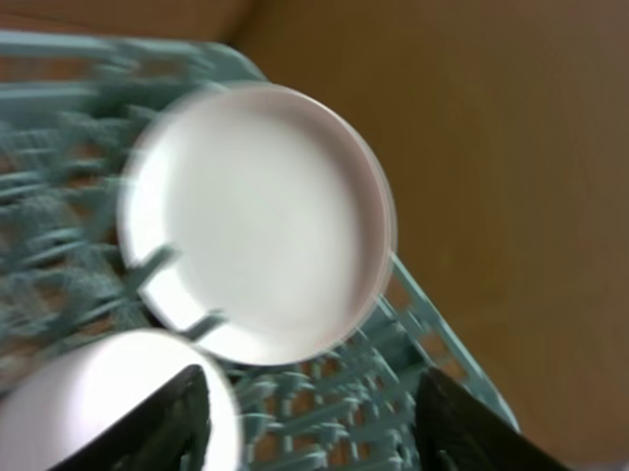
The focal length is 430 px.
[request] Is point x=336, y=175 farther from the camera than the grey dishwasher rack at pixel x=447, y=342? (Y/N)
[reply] N
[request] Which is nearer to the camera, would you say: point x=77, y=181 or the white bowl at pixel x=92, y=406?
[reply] The white bowl at pixel x=92, y=406 is nearer the lens.
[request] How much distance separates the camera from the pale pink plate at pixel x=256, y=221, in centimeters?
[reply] The pale pink plate at pixel x=256, y=221 sits about 33.4 centimeters away.
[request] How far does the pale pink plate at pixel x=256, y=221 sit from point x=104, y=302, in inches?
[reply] roughly 4.8 inches
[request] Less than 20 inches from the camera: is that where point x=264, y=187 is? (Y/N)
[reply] Y
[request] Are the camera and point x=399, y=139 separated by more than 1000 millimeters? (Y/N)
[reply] N
